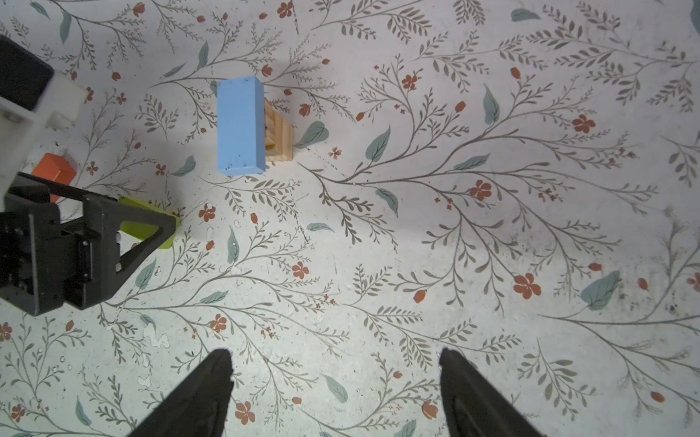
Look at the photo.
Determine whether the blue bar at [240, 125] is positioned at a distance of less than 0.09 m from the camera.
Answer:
no
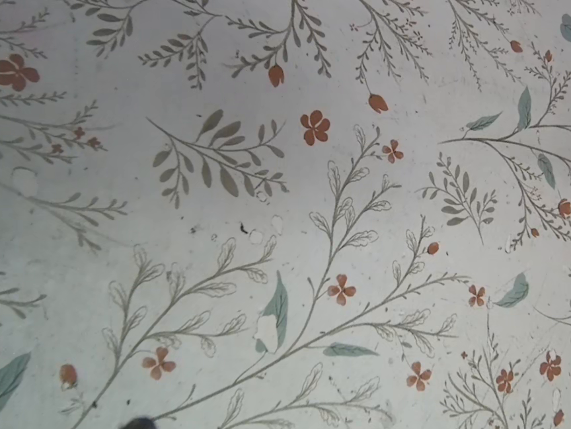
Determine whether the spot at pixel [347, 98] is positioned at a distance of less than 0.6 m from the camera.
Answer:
yes
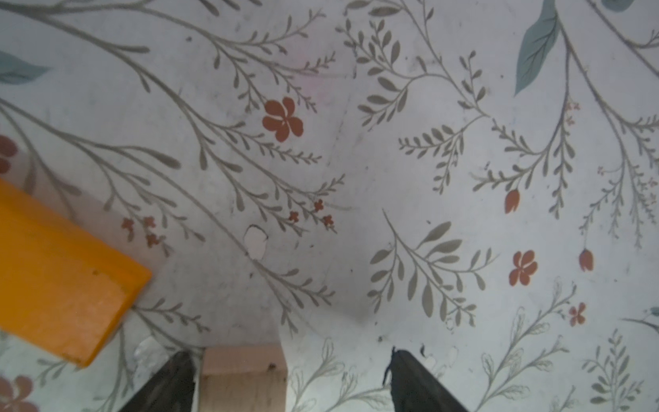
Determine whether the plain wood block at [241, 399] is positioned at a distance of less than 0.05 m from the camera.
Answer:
no
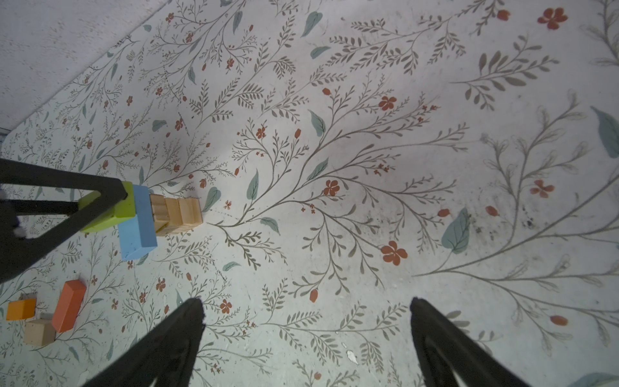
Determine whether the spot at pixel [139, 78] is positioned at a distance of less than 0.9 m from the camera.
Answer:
yes
